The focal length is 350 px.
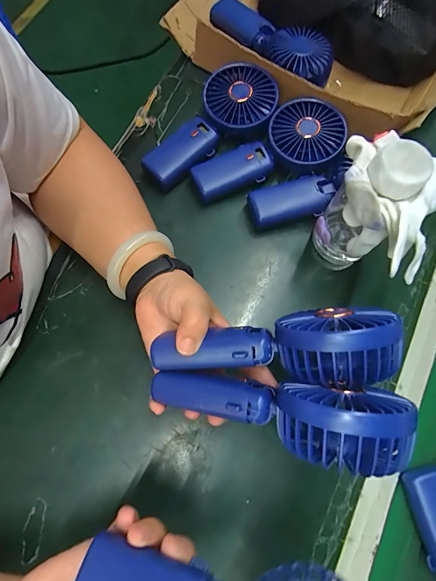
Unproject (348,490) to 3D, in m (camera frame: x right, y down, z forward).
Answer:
(0.124, 0.189, 0.327)

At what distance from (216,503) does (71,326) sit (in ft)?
0.742

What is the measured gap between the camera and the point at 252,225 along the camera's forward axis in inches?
15.88

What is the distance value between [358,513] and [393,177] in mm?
309

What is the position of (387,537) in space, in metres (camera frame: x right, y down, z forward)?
(0.168, 0.245, 0.342)

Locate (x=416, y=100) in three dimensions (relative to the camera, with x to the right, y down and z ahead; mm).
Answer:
(263, -252, 457)

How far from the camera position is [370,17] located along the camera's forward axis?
0.409 m

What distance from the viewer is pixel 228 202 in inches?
16.07

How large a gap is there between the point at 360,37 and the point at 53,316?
49.7 centimetres

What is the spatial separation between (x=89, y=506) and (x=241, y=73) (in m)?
0.487

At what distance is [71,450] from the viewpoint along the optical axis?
332 millimetres

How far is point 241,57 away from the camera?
16.14 inches

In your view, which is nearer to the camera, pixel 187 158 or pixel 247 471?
pixel 247 471

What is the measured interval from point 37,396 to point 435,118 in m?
0.608

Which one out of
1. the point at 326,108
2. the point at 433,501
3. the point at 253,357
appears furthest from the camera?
the point at 326,108

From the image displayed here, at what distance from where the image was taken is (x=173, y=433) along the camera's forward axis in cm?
33.8

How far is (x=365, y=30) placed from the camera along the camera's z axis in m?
0.421

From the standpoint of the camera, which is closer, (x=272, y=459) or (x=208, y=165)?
(x=272, y=459)

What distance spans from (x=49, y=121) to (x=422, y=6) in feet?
1.437

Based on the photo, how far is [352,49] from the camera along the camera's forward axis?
0.450 meters

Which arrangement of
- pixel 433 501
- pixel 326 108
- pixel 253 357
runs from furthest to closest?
pixel 326 108 → pixel 433 501 → pixel 253 357

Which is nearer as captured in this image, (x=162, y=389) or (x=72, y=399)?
(x=162, y=389)

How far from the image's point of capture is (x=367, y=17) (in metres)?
0.413
